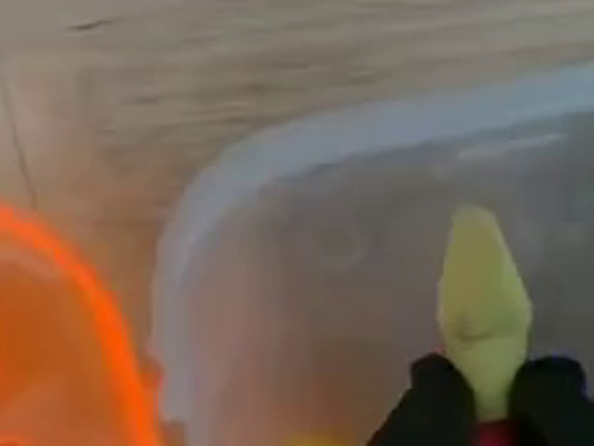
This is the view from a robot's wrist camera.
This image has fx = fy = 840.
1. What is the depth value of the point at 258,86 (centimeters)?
Around 11 cm.
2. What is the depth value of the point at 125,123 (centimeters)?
Around 11 cm.
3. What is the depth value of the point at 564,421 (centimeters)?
Around 8 cm.
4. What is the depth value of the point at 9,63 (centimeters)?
Around 11 cm.
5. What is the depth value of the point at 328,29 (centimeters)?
Around 11 cm.
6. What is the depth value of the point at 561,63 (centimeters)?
Around 12 cm.
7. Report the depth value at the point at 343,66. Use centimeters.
Roughly 11 cm.
